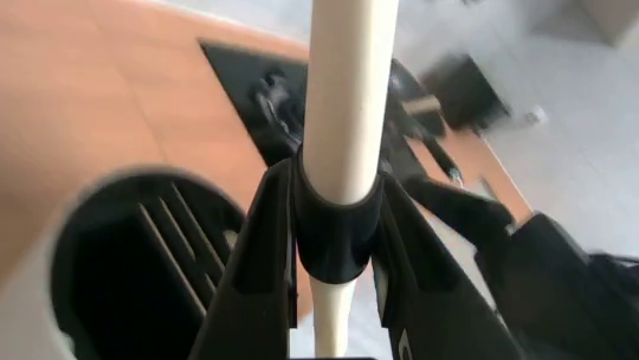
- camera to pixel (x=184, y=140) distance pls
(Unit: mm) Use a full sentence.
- The camera is separated from pixel (x=184, y=140) by 564 mm.
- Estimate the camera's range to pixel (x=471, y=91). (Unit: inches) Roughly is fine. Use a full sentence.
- The distance between the lens and pixel (x=471, y=91) is 67 in.
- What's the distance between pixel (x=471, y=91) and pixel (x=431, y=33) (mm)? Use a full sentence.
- Between pixel (x=471, y=91) and pixel (x=431, y=33), the distance is 407 mm.
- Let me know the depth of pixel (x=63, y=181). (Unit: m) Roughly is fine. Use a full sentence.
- From the viewpoint of this photo, pixel (x=63, y=181) is 0.39 m away.
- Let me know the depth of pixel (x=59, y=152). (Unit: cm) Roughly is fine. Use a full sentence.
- In camera coordinates, pixel (x=59, y=152) has a depth of 40 cm.
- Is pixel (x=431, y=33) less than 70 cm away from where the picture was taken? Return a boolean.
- false
